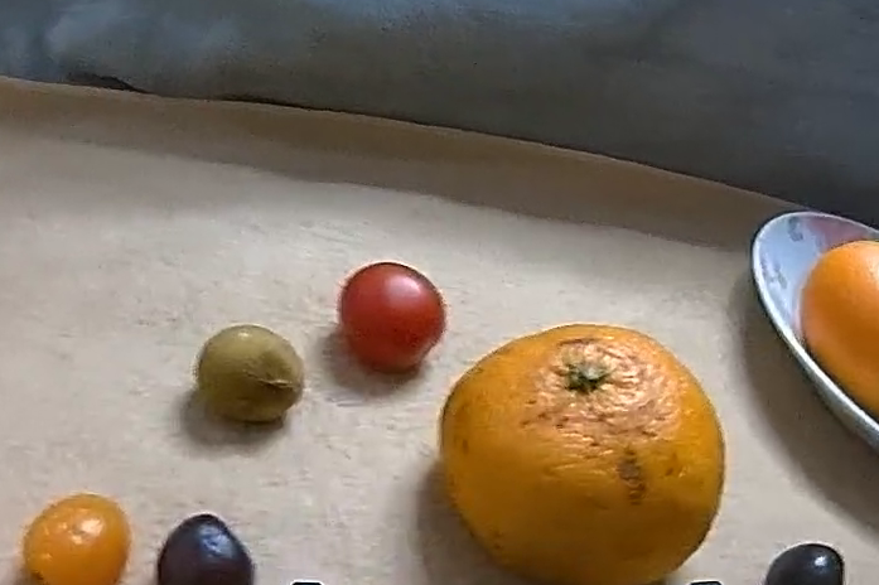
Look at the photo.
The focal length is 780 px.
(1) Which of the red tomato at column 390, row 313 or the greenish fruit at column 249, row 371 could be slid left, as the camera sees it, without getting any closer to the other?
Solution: the greenish fruit
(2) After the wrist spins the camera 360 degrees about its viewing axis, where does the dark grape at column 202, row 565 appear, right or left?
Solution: left
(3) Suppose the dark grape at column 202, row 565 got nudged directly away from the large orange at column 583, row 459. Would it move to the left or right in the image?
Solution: left
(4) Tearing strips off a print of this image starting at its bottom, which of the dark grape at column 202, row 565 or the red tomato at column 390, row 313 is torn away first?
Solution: the dark grape
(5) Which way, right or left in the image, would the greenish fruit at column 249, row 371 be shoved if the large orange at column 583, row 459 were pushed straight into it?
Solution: left
